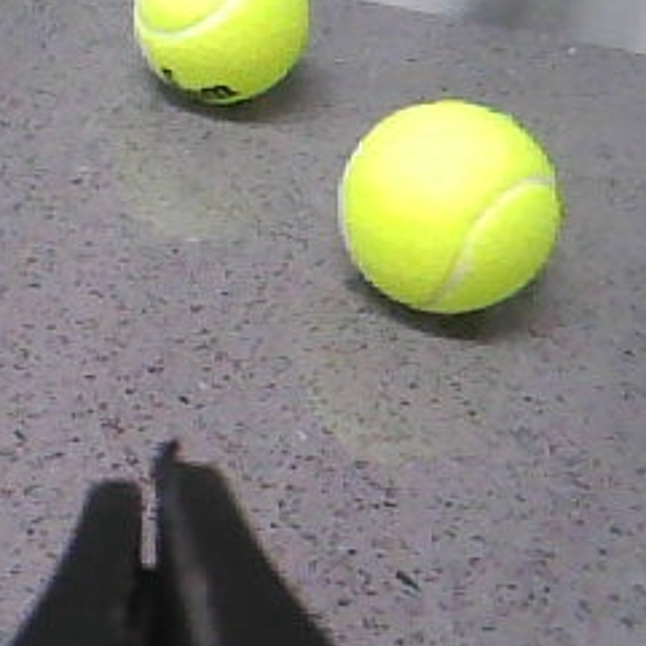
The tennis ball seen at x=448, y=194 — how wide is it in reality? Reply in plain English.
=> roughly 0.065 metres
